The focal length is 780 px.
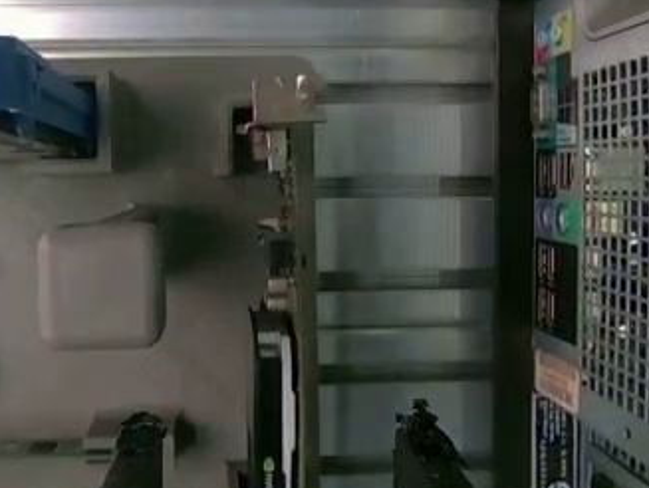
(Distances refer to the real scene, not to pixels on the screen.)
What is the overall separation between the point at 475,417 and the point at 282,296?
0.133 meters

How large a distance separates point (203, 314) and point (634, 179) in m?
0.170

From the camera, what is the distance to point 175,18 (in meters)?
0.317

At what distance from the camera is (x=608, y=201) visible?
10.54 inches

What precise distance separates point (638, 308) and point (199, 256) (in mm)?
164

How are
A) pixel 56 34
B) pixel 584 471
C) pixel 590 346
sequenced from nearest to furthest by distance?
pixel 590 346 < pixel 56 34 < pixel 584 471

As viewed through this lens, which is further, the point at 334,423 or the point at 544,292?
the point at 334,423

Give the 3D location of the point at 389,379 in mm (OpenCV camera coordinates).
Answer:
(27, 58, 343)

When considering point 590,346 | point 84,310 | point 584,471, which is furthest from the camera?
point 584,471

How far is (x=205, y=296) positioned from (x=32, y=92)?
5.89 inches

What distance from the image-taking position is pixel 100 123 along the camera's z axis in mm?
275

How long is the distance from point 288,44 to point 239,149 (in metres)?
0.065

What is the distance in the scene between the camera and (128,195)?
314 millimetres

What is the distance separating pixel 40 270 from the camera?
0.589 ft

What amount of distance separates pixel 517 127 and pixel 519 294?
0.222 feet

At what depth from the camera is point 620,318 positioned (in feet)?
0.864

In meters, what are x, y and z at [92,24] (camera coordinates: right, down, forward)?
(-0.096, -0.091, 0.313)

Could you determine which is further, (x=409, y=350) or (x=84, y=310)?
(x=409, y=350)

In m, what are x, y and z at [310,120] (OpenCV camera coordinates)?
(-0.004, -0.032, 0.203)

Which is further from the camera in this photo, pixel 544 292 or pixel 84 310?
pixel 544 292

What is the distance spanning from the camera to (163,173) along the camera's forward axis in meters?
0.316

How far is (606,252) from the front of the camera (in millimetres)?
270

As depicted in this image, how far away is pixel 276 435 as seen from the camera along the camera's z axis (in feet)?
0.835
